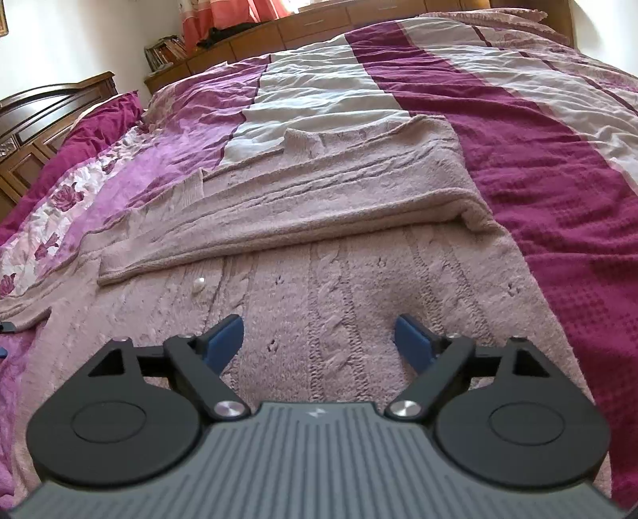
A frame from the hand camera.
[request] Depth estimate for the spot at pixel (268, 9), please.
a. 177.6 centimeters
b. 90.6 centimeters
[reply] a
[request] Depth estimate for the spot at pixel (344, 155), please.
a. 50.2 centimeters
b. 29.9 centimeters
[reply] b
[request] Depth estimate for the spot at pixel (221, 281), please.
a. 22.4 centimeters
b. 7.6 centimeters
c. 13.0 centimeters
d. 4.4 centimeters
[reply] a
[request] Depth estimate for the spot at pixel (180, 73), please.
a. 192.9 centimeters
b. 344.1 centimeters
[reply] a
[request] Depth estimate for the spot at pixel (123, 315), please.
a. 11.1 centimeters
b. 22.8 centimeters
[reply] b
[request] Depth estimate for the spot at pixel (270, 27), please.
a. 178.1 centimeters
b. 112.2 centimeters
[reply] a
